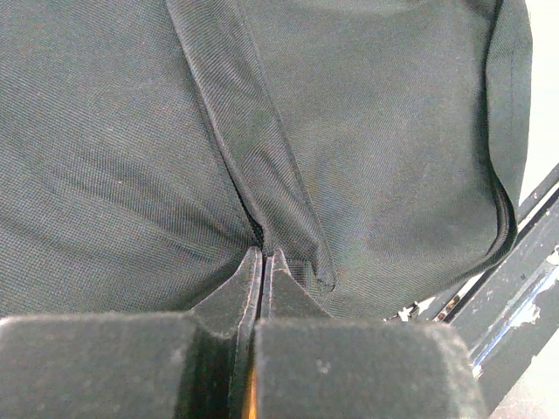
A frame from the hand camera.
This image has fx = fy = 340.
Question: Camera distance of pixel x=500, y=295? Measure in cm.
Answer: 36.6 centimeters.

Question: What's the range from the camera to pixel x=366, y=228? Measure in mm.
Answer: Somewhere near 192 millimeters.

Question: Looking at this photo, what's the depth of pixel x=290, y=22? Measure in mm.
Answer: Approximately 196 millimeters.

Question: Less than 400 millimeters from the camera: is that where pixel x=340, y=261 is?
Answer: yes

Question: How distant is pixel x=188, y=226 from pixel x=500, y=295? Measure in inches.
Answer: That's roughly 14.2 inches.

